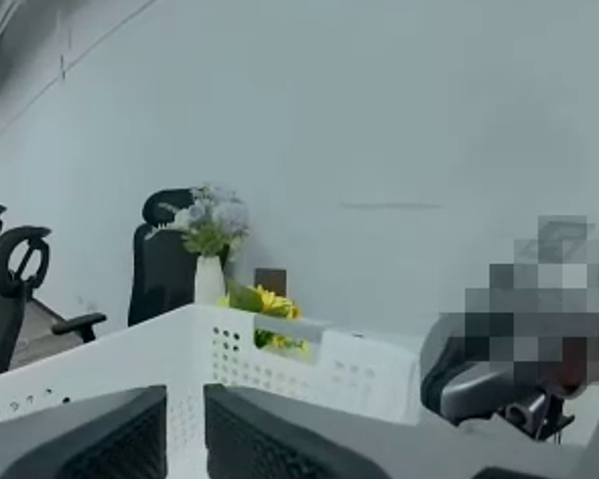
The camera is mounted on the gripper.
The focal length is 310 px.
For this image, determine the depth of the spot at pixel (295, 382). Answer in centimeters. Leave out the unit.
31.7
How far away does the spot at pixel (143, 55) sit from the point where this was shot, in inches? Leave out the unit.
51.2
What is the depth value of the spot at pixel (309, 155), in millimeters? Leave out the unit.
1046
